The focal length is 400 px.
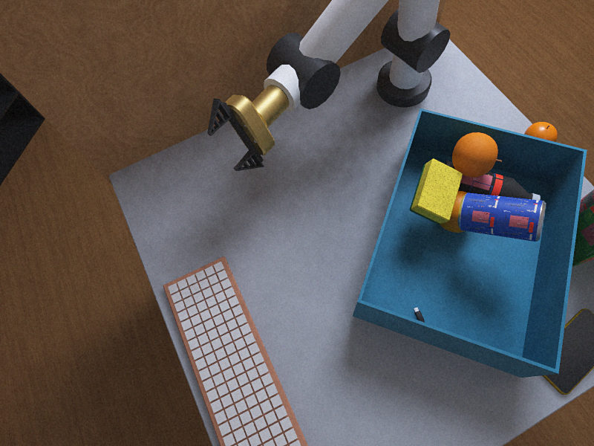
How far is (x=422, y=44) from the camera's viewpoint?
76.8 centimetres

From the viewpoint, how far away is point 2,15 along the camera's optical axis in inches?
21.74

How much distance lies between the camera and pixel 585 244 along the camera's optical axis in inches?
27.47

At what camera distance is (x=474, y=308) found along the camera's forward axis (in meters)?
0.73

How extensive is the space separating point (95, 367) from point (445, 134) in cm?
136.1

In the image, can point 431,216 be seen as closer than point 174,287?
Yes

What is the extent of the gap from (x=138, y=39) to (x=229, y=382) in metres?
0.60

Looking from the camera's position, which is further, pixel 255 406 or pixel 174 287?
pixel 174 287

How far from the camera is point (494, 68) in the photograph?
72.15 inches

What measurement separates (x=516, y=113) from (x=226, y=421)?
34.30 inches

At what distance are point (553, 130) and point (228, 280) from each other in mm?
718

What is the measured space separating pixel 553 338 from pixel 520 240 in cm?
22.4

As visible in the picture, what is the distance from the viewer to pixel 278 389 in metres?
0.69

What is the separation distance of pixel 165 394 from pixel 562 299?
1225mm

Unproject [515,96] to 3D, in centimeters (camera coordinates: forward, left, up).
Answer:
(176.4, -96.1, 55.6)

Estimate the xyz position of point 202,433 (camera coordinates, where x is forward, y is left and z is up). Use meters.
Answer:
(1.308, 0.308, -0.686)

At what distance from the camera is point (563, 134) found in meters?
1.67

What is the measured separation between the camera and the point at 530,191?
81.9 cm

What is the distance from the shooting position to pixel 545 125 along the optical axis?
819 millimetres

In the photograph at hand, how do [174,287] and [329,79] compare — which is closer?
[329,79]

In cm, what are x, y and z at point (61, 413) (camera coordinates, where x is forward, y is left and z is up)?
(135.9, 79.8, -64.5)
